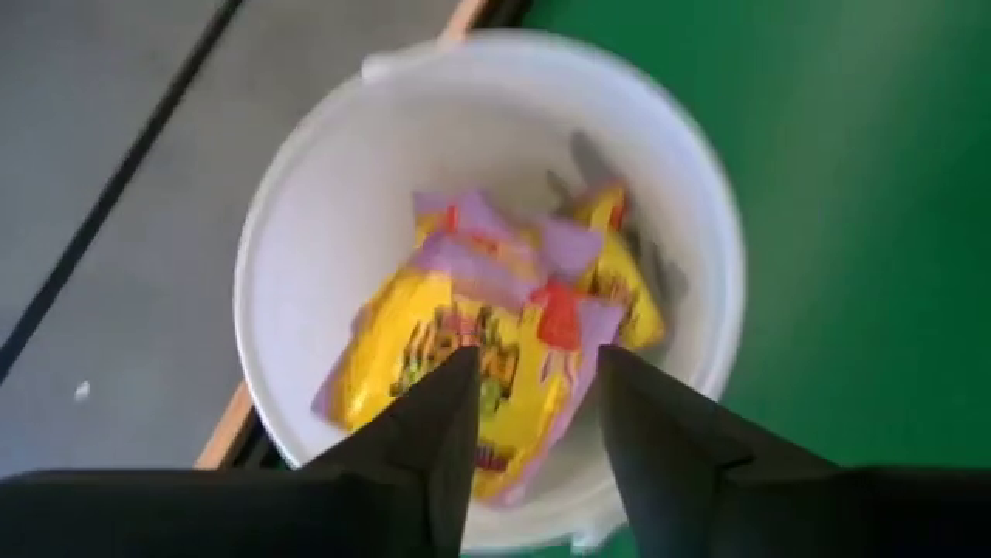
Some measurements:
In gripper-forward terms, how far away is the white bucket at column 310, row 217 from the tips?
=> 0.065 meters
